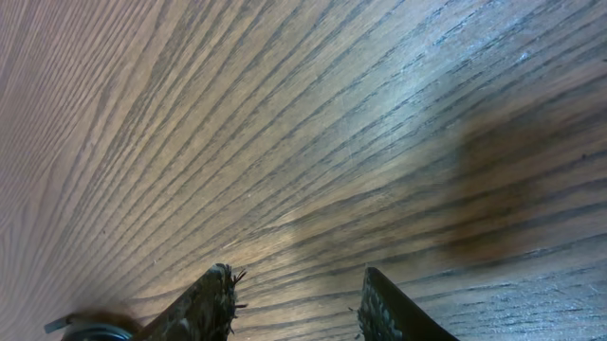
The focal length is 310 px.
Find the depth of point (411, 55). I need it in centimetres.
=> Approximately 9.9 cm.
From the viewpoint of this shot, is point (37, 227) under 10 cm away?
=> No.
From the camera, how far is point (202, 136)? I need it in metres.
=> Approximately 0.151 m.
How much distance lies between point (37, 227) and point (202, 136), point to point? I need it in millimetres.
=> Approximately 231 mm.
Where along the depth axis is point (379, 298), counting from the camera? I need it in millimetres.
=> Approximately 74 mm.
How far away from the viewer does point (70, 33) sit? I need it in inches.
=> Approximately 7.6 in.
